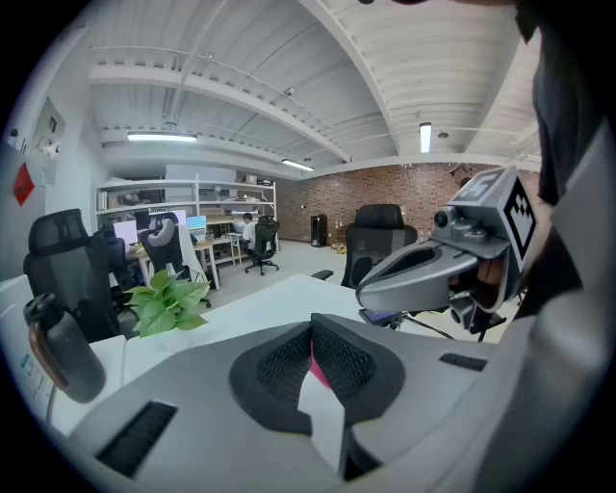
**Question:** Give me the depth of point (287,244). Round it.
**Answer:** 5.2 m

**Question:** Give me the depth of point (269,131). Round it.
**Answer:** 2.5 m

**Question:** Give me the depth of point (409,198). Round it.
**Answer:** 3.4 m

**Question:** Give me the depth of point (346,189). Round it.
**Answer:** 4.3 m

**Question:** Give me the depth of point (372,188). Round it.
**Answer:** 3.9 m

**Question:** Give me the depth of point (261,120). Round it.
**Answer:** 2.1 m

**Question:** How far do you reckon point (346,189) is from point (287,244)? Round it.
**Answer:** 2.8 m

